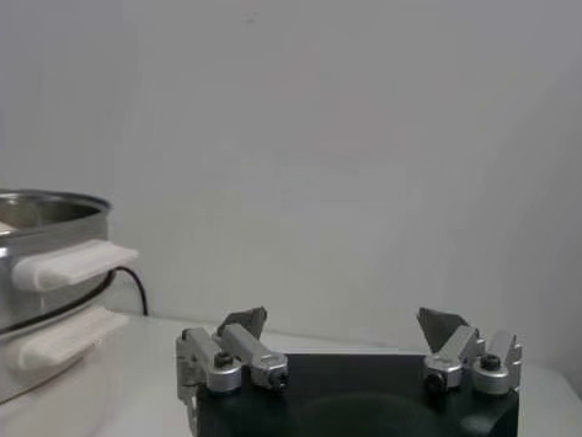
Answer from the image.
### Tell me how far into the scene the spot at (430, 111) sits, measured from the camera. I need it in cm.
Approximately 53.8 cm.

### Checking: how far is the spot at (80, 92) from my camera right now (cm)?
Approximately 66.6 cm.

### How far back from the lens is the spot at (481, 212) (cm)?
Approximately 54.1 cm.

